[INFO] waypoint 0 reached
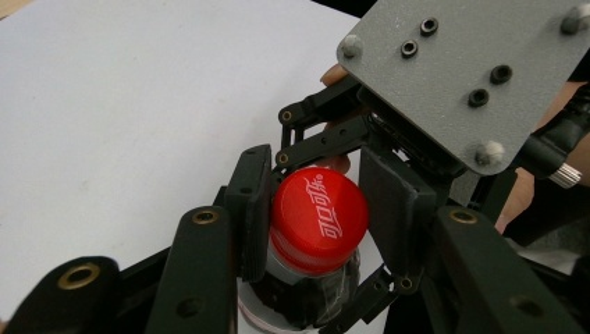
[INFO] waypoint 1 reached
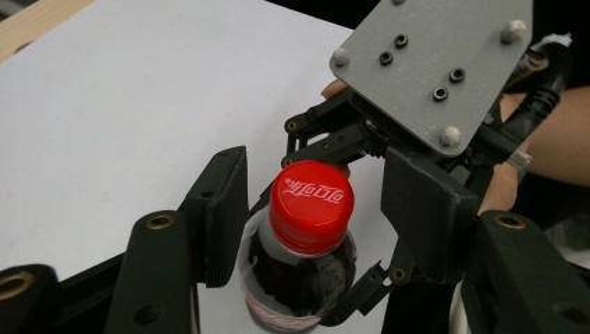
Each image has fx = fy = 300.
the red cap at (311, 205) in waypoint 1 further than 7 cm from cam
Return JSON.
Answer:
{"result": true}
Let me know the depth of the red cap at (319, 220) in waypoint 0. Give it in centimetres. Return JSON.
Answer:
{"result_cm": 8.7}
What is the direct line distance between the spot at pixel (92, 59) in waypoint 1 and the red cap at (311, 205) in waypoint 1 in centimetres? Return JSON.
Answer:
{"result_cm": 40.2}
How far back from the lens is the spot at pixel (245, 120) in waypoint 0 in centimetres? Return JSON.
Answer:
{"result_cm": 32.4}
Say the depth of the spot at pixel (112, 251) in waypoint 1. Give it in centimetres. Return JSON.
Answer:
{"result_cm": 25.9}
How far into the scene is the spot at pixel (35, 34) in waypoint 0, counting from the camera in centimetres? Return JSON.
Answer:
{"result_cm": 33.9}
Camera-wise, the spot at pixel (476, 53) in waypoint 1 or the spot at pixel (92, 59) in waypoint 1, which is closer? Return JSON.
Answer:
{"result": "spot at pixel (476, 53) in waypoint 1"}
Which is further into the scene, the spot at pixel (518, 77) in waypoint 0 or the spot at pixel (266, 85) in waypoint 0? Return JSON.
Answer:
{"result": "spot at pixel (266, 85) in waypoint 0"}
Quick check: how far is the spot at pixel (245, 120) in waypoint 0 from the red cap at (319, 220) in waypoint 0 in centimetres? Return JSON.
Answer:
{"result_cm": 25.2}
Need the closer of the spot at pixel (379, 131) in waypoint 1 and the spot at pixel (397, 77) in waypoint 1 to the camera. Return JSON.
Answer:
{"result": "spot at pixel (397, 77) in waypoint 1"}
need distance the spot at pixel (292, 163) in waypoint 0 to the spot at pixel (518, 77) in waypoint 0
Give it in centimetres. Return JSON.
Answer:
{"result_cm": 10.0}
